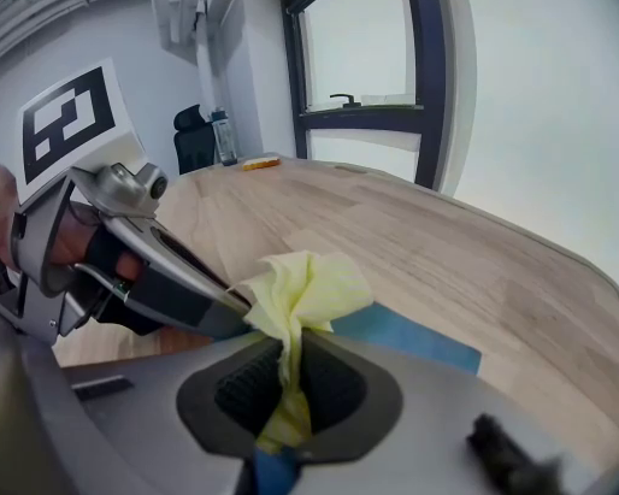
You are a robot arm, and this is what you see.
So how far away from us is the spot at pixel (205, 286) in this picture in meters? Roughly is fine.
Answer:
Roughly 0.09 m.
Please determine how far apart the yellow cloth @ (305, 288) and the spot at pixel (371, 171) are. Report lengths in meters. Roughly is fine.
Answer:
Roughly 0.46 m.
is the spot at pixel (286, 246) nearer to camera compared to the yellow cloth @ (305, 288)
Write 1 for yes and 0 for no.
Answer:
0
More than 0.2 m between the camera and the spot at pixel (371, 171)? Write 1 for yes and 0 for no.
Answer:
1
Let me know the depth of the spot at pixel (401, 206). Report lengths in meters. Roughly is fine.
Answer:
Roughly 0.28 m.
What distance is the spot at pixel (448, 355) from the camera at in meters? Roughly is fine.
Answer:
Roughly 0.11 m.
